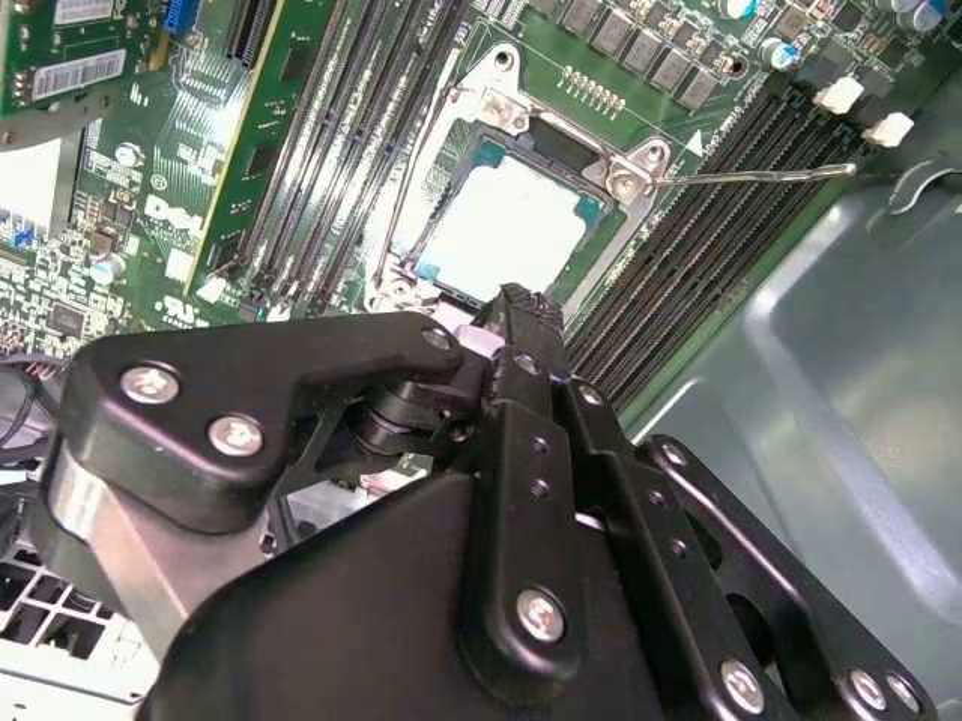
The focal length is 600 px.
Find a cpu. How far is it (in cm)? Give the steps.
Position in the image: (513, 226)
Endpoints: (470, 295), (542, 176)
Span in pixels = √((542 - 470)² + (295 - 176)²) = 139 px
Real span ≈ 4.8 cm
Distance from the camera = focal length × real span / span in pixels = 600 × 4.8 / 139 = 20.7 cm
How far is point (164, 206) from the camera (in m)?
0.202
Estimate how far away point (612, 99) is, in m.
0.181
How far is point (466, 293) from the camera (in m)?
0.213
